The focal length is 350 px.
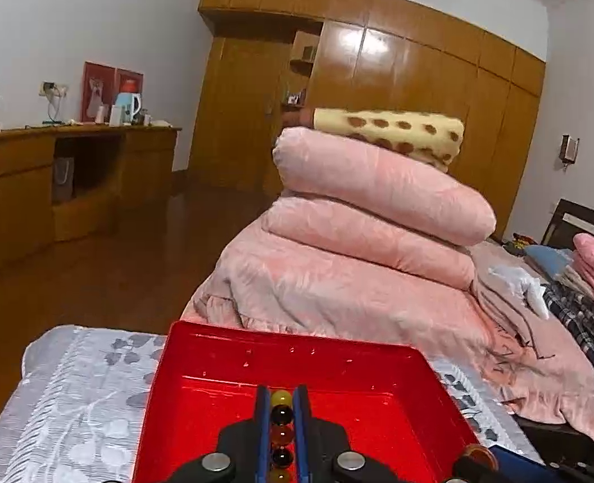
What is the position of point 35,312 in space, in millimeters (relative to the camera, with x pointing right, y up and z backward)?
(-977, -218, -1003)

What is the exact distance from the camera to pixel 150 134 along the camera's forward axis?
221.5 centimetres

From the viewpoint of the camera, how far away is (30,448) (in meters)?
0.17

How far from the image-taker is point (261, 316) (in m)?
0.75

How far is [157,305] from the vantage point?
129.1 centimetres

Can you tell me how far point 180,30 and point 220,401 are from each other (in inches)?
140.39

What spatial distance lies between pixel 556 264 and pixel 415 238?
4.292 ft

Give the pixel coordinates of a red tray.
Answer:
[163, 372]

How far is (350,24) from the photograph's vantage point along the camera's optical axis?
284.4 cm

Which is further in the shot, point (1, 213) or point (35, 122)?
point (35, 122)

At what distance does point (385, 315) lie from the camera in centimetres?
73.6

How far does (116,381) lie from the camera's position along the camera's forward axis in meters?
0.27

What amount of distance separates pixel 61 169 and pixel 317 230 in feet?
4.68

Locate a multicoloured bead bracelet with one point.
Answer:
(281, 434)

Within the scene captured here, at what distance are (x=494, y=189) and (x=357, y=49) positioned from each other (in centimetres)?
189.2

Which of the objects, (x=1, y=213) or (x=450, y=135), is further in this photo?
(x=1, y=213)

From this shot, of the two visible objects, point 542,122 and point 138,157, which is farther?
point 542,122

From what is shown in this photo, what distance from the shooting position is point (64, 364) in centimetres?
27.0

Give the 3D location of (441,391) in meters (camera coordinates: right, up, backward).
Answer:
(0.135, -0.131, -0.275)
